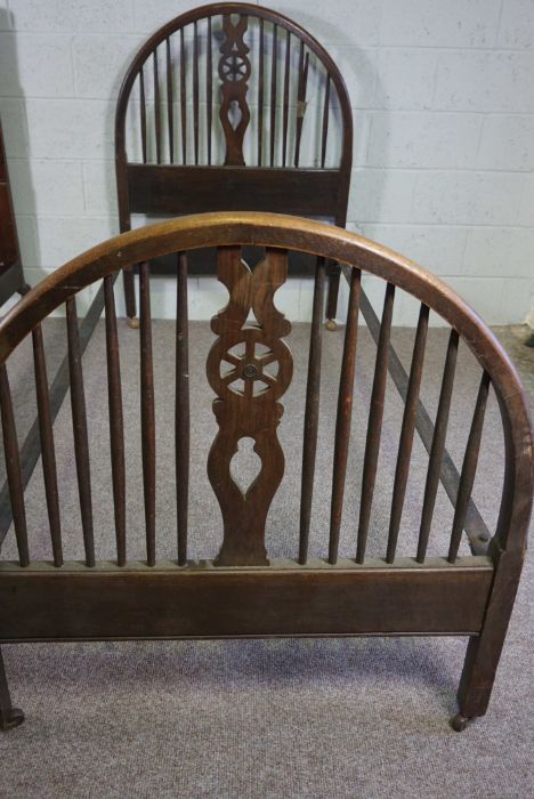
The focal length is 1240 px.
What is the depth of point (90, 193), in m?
3.27
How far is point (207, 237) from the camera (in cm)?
157.4
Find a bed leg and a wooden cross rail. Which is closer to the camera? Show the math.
Bed leg: pixel (487, 644), depth ≈ 182.7 cm
Wooden cross rail: pixel (427, 432), depth ≈ 226.8 cm
Comparison: 182.7 < 226.8
Answer: bed leg
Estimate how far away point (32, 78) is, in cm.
309.5
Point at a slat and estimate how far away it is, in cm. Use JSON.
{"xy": [181, 408], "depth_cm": 166.7}
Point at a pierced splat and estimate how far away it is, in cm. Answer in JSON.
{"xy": [248, 397], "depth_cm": 165.2}
